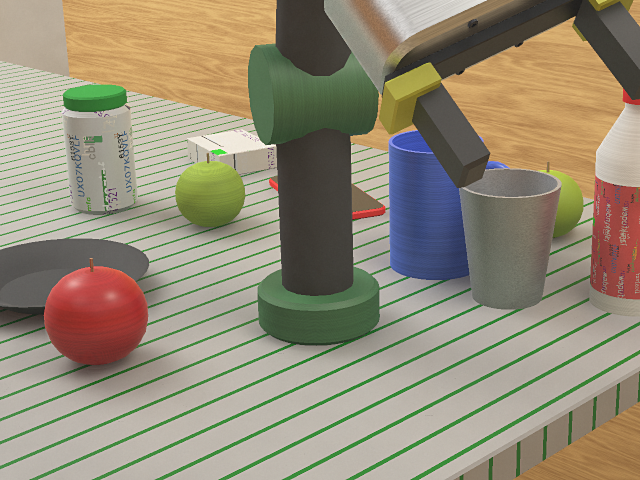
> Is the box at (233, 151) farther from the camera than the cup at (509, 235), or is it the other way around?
The box.
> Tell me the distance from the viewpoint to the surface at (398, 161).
106.7 cm.
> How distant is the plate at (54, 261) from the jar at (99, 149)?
16.8 cm.
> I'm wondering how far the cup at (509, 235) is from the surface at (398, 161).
13.2 cm.
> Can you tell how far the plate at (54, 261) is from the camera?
113.3 cm.
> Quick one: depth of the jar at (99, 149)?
125.7 cm.
